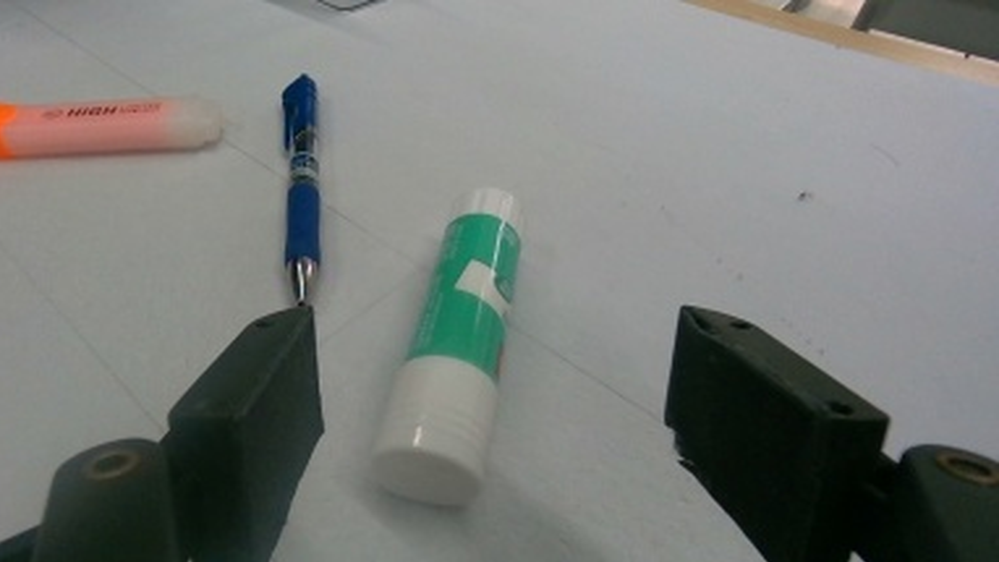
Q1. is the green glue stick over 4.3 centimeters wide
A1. no

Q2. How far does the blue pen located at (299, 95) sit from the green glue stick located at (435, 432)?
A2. approximately 18.7 centimeters

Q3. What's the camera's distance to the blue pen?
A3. approximately 24.9 centimeters

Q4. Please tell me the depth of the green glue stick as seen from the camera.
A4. approximately 12.2 centimeters

